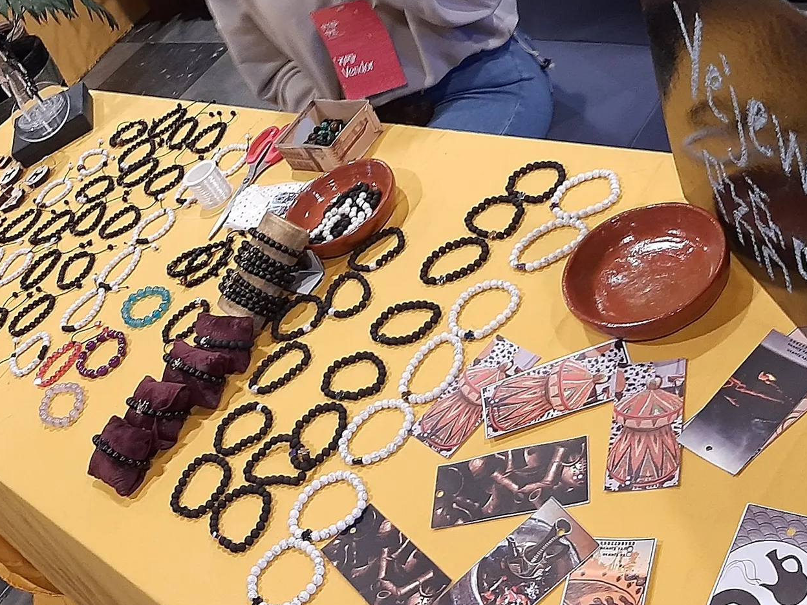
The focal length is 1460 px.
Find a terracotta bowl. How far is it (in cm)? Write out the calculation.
Pixel: (648, 270)
Endpoints: (567, 303), (725, 240)
Size in the image = √((725 - 567)² + (303 - 240)²) = 170 px
Real size ≈ 15.4 cm
Depth = focal length · real size / size in the image = 1460 · 15.4 / 170 = 132.3 cm
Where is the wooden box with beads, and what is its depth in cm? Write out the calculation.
Pixel: (339, 145)
Endpoints: (279, 154), (378, 116)
Size in the image = √((378 - 279)² + (154 - 116)²) = 106 px
Real size ≈ 12.1 cm
Depth = focal length · real size / size in the image = 1460 · 12.1 / 106 = 166.7 cm
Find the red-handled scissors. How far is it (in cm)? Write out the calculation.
Pixel: (255, 165)
Endpoints: (210, 238), (279, 127)
Size in the image = √((279 - 210)² + (238 - 127)²) = 131 px
Real size ≈ 15.9 cm
Depth = focal length · real size / size in the image = 1460 · 15.9 / 131 = 177.2 cm
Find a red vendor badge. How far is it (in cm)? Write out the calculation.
Pixel: (359, 48)
Endpoints: (333, 6), (385, 91)
Size in the image = √((385 - 333)² + (91 - 6)²) = 100 px
Real size ≈ 12.1 cm
Depth = focal length · real size / size in the image = 1460 · 12.1 / 100 = 176.7 cm
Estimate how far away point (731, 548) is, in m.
1.140
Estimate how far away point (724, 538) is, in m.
1.146
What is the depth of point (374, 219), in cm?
152.6
